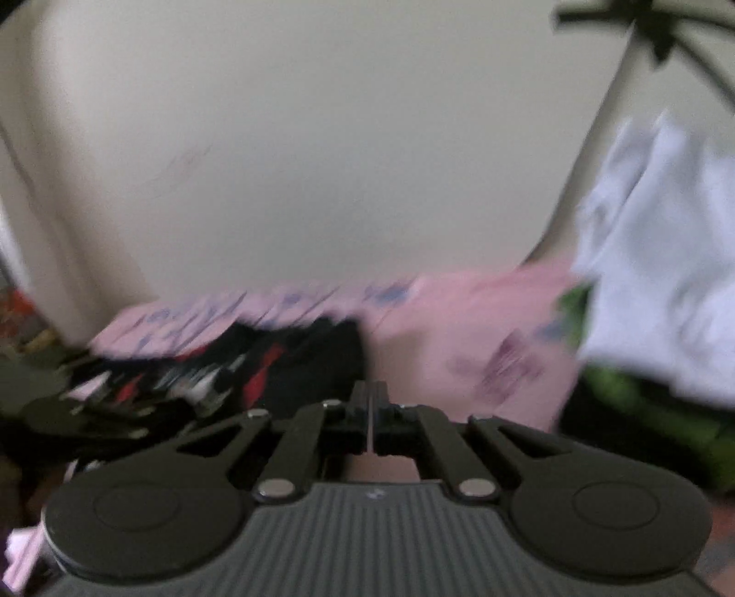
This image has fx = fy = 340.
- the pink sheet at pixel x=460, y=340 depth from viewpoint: 12.1 inches.
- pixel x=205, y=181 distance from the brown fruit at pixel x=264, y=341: No brown fruit in view.
